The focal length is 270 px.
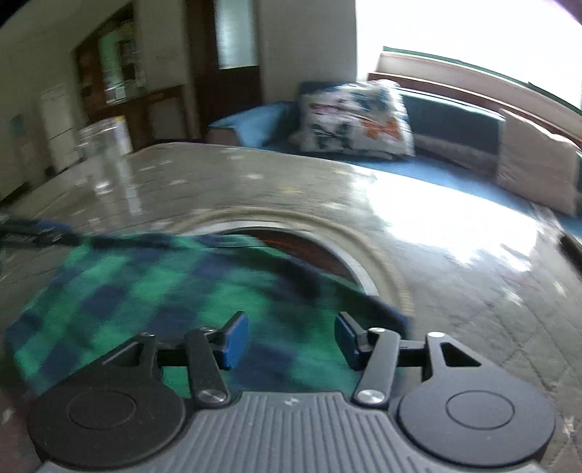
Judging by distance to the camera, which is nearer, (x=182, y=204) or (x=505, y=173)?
(x=182, y=204)

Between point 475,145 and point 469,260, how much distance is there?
1.52 m

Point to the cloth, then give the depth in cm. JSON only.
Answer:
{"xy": [163, 287], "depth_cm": 22.8}

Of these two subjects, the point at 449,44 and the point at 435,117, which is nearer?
the point at 435,117

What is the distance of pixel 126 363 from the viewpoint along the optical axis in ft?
0.23

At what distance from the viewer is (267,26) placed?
1532 millimetres

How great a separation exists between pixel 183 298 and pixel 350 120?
142.1cm

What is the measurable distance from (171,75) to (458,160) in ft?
8.98

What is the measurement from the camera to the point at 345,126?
133.9 cm

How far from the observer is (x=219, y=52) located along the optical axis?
2.12m

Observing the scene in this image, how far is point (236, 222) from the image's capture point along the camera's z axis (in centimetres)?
33.7

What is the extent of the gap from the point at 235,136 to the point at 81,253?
1216mm

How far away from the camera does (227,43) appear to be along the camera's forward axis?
2.06 m

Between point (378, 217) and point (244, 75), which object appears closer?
point (378, 217)

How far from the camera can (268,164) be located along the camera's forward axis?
1.577 ft

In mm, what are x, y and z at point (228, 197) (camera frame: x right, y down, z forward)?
(-93, -82, 389)

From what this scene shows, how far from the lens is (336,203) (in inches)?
14.26

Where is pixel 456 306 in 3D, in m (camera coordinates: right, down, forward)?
(0.156, 0.051, 0.218)
